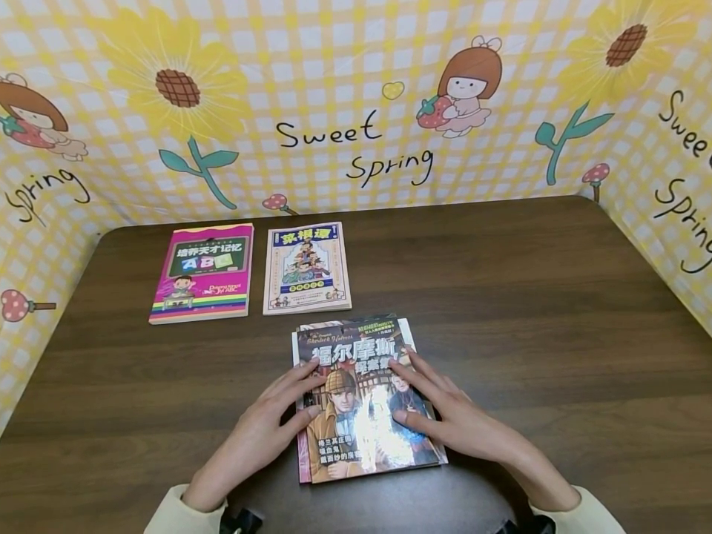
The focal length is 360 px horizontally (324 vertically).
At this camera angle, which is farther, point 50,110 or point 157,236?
point 157,236

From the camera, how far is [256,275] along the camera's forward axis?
632 millimetres

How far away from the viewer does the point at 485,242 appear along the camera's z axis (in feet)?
2.257

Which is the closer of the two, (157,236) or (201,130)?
(201,130)

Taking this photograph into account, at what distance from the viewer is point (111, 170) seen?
0.578 m

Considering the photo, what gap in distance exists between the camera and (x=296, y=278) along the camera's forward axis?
2.031 ft

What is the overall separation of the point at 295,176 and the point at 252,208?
0.134 metres

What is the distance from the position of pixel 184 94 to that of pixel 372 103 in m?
0.261

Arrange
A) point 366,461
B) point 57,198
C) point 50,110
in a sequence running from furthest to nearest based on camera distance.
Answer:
1. point 57,198
2. point 50,110
3. point 366,461

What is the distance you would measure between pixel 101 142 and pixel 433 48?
500 millimetres

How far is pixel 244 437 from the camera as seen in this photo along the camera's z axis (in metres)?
0.369

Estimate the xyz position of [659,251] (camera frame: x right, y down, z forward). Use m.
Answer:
(0.502, -0.028, 0.629)

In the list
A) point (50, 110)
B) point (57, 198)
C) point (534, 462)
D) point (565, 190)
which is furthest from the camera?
point (565, 190)

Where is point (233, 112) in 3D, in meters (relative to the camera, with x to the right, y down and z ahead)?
(-0.176, -0.245, 0.508)

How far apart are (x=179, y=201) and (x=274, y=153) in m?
0.225

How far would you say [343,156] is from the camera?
609 mm

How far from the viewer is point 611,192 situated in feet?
2.399

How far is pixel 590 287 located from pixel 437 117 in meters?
0.396

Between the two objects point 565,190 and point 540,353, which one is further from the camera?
point 565,190

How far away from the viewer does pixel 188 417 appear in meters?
0.473

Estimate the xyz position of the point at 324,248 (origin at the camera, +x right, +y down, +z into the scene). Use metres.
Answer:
(-0.057, -0.037, 0.656)

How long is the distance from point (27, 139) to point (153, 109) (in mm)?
223

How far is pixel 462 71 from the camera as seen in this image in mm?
529
